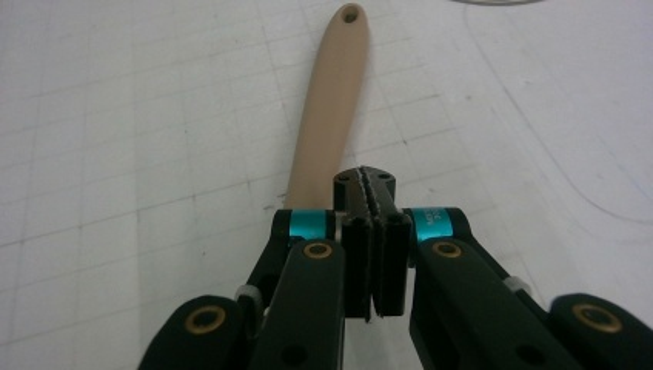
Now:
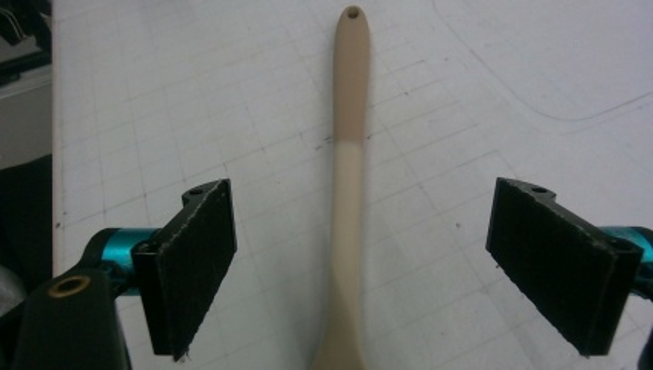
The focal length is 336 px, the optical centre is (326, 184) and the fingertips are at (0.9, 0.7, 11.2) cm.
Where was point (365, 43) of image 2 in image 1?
[360, 59]
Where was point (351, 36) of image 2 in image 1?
[341, 45]
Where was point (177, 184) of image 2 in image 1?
[70, 231]
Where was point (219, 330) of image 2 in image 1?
out of view
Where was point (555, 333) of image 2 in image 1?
out of view
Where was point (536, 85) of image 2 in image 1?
[591, 157]
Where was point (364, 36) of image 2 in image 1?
[360, 47]
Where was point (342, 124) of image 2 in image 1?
[303, 174]
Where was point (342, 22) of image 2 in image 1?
[334, 24]
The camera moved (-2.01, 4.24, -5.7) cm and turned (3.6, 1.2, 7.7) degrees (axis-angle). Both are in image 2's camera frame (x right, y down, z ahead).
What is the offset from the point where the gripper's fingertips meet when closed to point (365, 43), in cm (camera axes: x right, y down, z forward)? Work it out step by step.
In image 1: (360, 59)
Lens distortion: small
Corrected for the turn = (360, 59) rotated by (-3.6, -1.2, -7.7) degrees = (337, 80)
Disparity in y = 80 − 43 = 37 px
Pixels from centre = 80 − 184 = -104 px
Depth = (focal length × move down − pixels from centre × move ahead) / disparity = (336 × 4.24 − (-104) × (-5.7)) / 37 = (1424.64 − 592.8) / 37 = 831.84 / 37 = 22.5 cm
Right of the camera = (x − centre x) × depth / focal length = (365 − 326) × 22.5 / 336 = 2.6 cm
Down from the camera = (y − centre y) × depth / focal length = (43 − 184) × 22.5 / 336 = -9.4 cm
Offset = (right, down, depth) − fingertips = (2.6, -9.4, 22.5) − (0.9, 0.7, 11.2) = (1.7, -10.1, 11.3) cm
Between the fingers? no
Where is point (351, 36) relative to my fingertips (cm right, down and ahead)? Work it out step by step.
In image 1: (341, 45)
Lens distortion: small
Corrected for the turn = (341, 45) rotated by (-3.6, -1.2, -7.7) degrees = (317, 69)
Disparity in x = 317 − 351 = -34 px
Pixels from centre = 317 − 326 = -9 px
Depth = (focal length × move right − pixels from centre × move ahead) / disparity = (336 × (-2.01) − (-9) × (-5.7)) / (-34) = (-675.36 − 51.3) / (-34) = -726.66 / (-34) = 21.4 cm
Right of the camera = (x − centre x) × depth / focal length = (351 − 326) × 21.4 / 336 = 1.6 cm
Down from the camera = (y − centre y) × depth / focal length = (36 − 184) × 21.4 / 336 = -9.4 cm
Offset = (right, down, depth) − fingertips = (1.6, -9.4, 21.4) − (0.9, 0.7, 11.2) = (0.7, -10.1, 10.2) cm
Between the fingers? no
